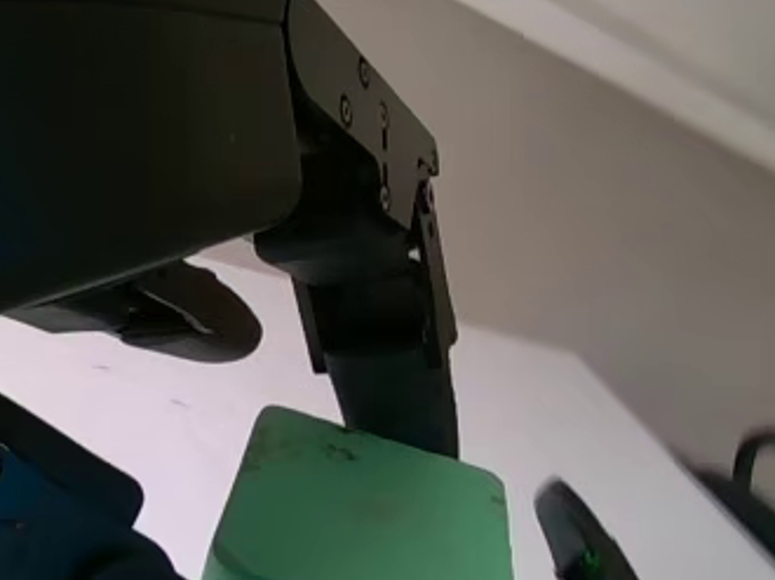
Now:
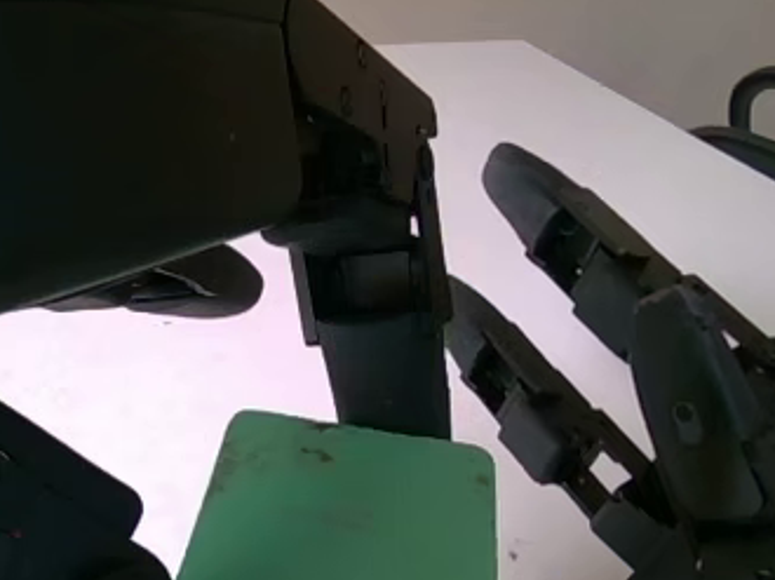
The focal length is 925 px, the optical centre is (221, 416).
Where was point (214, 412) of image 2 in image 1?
out of view
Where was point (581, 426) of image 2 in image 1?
out of view
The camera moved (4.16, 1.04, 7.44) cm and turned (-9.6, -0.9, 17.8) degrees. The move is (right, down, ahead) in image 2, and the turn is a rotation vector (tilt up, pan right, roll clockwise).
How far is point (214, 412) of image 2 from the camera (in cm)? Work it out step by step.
Match in image 1: out of view, so can't triangulate
Depth ≈ 39.0 cm
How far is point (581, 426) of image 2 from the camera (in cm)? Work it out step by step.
Match in image 1: out of view, so can't triangulate
Depth ≈ 30.2 cm
